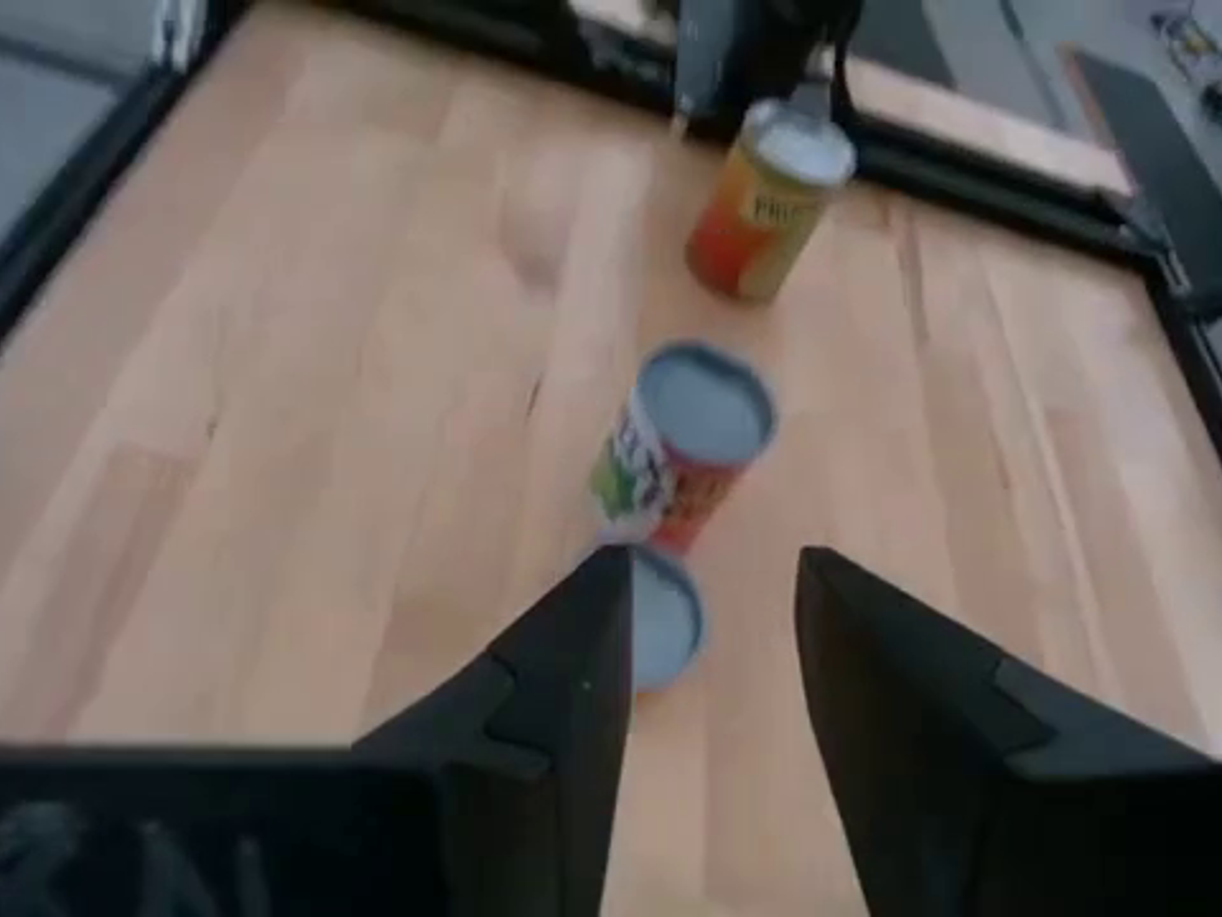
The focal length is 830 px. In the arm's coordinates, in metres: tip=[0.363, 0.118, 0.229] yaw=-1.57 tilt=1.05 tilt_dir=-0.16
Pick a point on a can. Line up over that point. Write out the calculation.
Can: pixel (793, 161)
Going straight down, the gripper lands at: (483, 912)
Gap right in the picture ≈ 0.109 m
Gap up in the picture ≈ 0.347 m
Picture right, in the arm's axes = (cos(yaw), sin(yaw)) = (cos(-1.57), sin(-1.57)) = (0.001, -1.000)
Picture up, in the arm's axes = (-sin(yaw), cos(yaw)) = (1.000, 0.001)
Move = gap right × picture right + gap up × picture up = 0.109 × (0.001, -1.000) + 0.347 × (1.000, 0.001) = (0.347, -0.109) m
Target = tip + move = (0.363, 0.118) + (0.347, -0.109) = (0.710, 0.009) m
Length of the move = √(0.347² + (-0.109)²) = 0.364 m
Lined up to begin with (within 0.02 m)? 0.364 ≥ 0.02, so no
